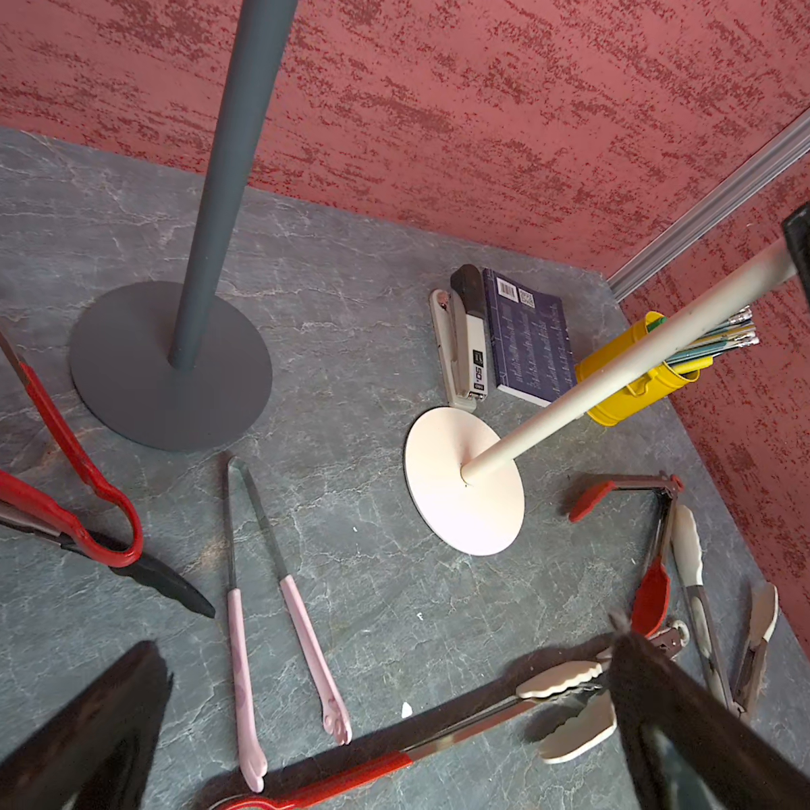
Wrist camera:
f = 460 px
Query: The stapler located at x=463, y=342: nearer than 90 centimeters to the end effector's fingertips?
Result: yes
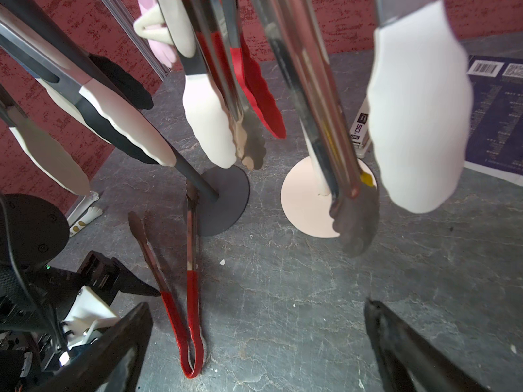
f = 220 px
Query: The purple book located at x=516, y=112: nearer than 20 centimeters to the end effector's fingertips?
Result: no
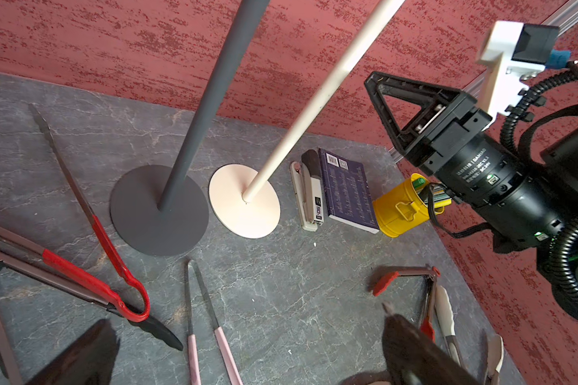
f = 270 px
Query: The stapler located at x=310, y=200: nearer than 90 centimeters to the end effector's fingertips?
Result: yes
